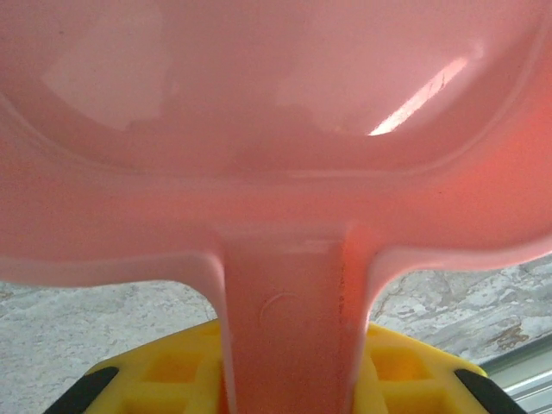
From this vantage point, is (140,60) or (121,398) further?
(140,60)

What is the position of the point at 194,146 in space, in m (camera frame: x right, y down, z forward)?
(-0.022, -0.016, 0.086)

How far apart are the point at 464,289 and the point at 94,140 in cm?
14.3

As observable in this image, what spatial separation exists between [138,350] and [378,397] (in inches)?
1.88

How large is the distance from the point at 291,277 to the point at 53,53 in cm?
7.5

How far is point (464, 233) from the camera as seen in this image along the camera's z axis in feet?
0.21

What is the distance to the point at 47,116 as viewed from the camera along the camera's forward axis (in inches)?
3.17

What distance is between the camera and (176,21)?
0.250 feet

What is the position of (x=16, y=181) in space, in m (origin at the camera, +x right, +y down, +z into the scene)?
(-0.055, -0.005, 0.070)

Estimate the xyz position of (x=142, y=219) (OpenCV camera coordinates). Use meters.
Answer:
(-0.026, 0.002, 0.065)

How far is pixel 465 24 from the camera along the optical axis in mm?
80

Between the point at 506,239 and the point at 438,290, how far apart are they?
8.3 cm

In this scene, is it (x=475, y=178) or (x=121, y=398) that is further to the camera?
(x=475, y=178)

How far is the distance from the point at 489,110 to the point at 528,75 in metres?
0.01

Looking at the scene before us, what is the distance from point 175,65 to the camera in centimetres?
8.0

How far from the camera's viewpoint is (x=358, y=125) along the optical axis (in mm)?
87

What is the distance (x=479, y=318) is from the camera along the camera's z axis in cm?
15.1

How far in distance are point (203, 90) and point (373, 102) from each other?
0.04m

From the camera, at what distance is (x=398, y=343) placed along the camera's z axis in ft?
0.24

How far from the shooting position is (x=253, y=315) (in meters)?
0.06
